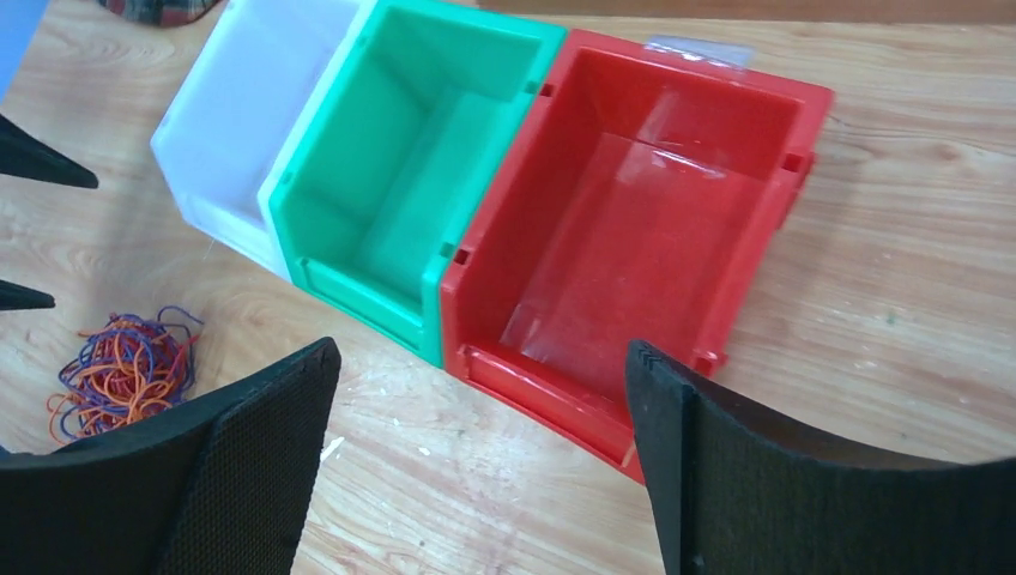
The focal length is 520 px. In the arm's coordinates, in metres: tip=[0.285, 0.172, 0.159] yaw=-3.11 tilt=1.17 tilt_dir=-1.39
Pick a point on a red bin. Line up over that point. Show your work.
Red bin: at (539, 383)
Spot straight below the gripper: (562, 385)
Offset right in the picture ≈ -0.011 m
Offset up in the picture ≈ 0.000 m
Picture right, in the arm's axes = (cos(yaw), sin(yaw)) = (cos(-3.11), sin(-3.11)) = (-1.000, -0.032)
Picture up, in the arm's axes = (-sin(yaw), cos(yaw)) = (0.032, -1.000)
Move = offset right · picture right + offset up · picture up = -0.011 · (-1.000, -0.032) + 0.000 · (0.032, -1.000) = (0.011, 0.000) m
New position = tip + move = (0.285, 0.172) + (0.011, 0.000) = (0.296, 0.172) m
Distance to move = √(0.011² + 0.000²) = 0.011 m
Lined up to begin with (within 0.02 m)? 0.011 < 0.02, so yes
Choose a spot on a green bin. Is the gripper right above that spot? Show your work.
Green bin: at (360, 288)
Spot straight below the gripper: (562, 385)
Offset right in the picture ≈ -0.114 m
Offset up in the picture ≈ 0.056 m
Picture right, in the arm's axes = (cos(yaw), sin(yaw)) = (cos(-3.11), sin(-3.11)) = (-1.000, -0.032)
Picture up, in the arm's axes = (-sin(yaw), cos(yaw)) = (0.032, -1.000)
Move = offset right · picture right + offset up · picture up = -0.114 · (-1.000, -0.032) + 0.056 · (0.032, -1.000) = (0.116, -0.052) m
New position = tip + move = (0.285, 0.172) + (0.116, -0.052) = (0.401, 0.120) m
Distance to move = √(0.116² + (-0.052)²) = 0.127 m
Lined up (within 0.02 m)? 0.127 ≥ 0.02, so no
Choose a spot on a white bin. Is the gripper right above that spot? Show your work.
White bin: at (204, 180)
Spot straight below the gripper: (562, 385)
Offset right in the picture ≈ -0.255 m
Offset up in the picture ≈ 0.148 m
Picture right, in the arm's axes = (cos(yaw), sin(yaw)) = (cos(-3.11), sin(-3.11)) = (-1.000, -0.032)
Picture up, in the arm's axes = (-sin(yaw), cos(yaw)) = (0.032, -1.000)
Move = offset right · picture right + offset up · picture up = -0.255 · (-1.000, -0.032) + 0.148 · (0.032, -1.000) = (0.260, -0.140) m
New position = tip + move = (0.285, 0.172) + (0.260, -0.140) = (0.545, 0.032) m
Distance to move = √(0.260² + (-0.140)²) = 0.295 m
Lined up (within 0.02 m)? 0.295 ≥ 0.02, so no
